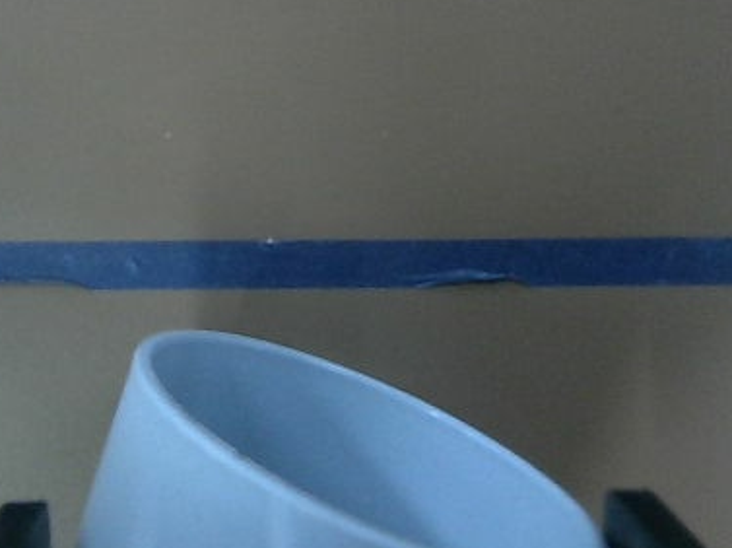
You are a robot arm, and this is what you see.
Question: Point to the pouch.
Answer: I can't find the pouch in this picture.

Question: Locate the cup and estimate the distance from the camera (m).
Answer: (309, 500), 0.12 m

